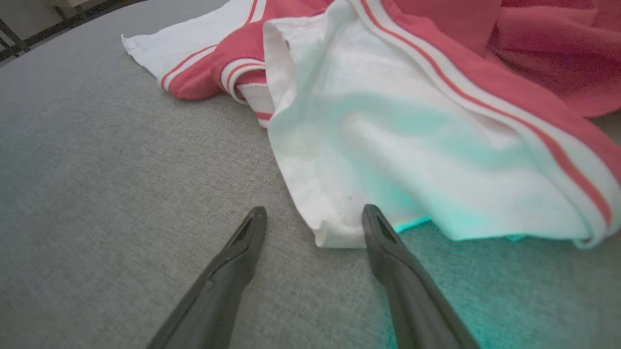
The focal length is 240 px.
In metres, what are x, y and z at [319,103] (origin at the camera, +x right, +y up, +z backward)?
(0.004, 0.042, -0.110)

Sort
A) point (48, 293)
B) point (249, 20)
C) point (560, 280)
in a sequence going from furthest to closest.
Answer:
point (249, 20)
point (48, 293)
point (560, 280)

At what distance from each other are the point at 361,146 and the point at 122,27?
359mm

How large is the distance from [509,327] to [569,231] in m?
0.04

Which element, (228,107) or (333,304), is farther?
(228,107)

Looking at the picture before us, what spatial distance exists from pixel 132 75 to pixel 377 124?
0.20 meters

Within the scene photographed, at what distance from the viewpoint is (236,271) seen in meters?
0.07

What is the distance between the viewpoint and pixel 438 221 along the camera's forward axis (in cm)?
8.6

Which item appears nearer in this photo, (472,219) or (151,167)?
(472,219)

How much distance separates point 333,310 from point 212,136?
0.363 ft

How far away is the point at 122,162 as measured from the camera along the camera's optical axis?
0.441 feet

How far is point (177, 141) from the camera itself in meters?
0.14

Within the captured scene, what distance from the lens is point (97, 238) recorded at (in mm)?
112

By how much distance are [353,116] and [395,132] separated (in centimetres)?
2.0

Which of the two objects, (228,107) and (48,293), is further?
(228,107)

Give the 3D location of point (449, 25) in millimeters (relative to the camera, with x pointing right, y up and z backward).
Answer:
(74, 91, -125)

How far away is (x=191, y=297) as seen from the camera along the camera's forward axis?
0.06 meters

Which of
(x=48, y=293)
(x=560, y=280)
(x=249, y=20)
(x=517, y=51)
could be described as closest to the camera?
(x=560, y=280)

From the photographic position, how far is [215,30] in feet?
0.70

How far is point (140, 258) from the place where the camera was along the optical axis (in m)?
0.10

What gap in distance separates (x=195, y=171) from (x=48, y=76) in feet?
0.79

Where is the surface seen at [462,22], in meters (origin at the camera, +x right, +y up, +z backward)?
(0.082, 0.093, -0.124)

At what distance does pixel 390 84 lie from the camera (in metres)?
0.10
